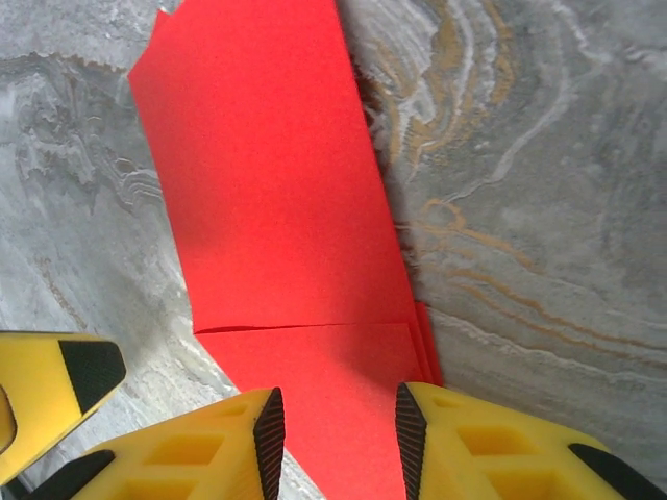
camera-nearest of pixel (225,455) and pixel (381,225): Pixel (225,455)
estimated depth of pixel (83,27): 17 centimeters
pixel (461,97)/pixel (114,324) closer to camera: Pixel (461,97)
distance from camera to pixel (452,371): 9 centimeters
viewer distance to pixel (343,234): 10 centimeters
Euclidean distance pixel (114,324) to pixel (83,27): 13 centimeters
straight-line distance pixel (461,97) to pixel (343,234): 4 centimeters
